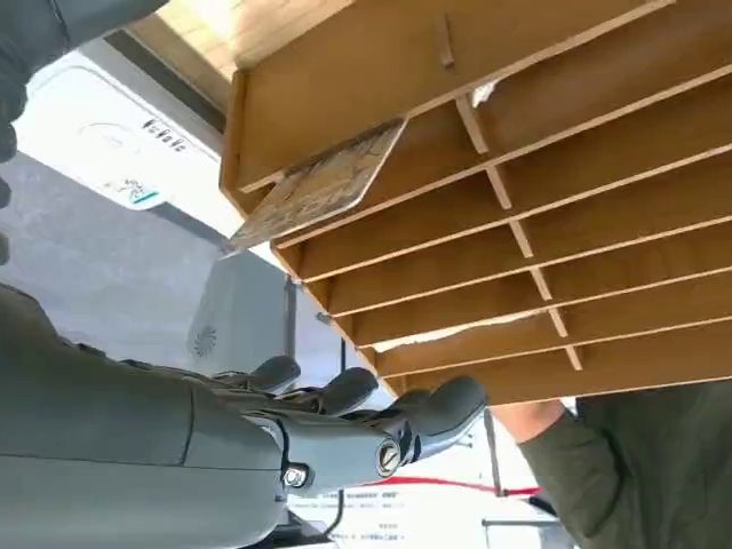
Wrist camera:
The distance between the lens and point column 422, row 309 is 253 mm.
The real-world distance between point column 111, row 95 and point column 254, row 169 is approximately 71 mm.
The distance separating point column 325, row 261 and point column 157, row 288 is roughly 2172 mm.
The distance of point column 422, row 309 from point column 96, row 310 is about 2530 mm.
The range from the camera to point column 111, row 95 is 207 mm.
Comparing how far point column 325, row 261 and point column 96, row 310 are from the camera, the farther is point column 96, row 310.
Point column 157, row 288 sits 2194 mm from the camera.
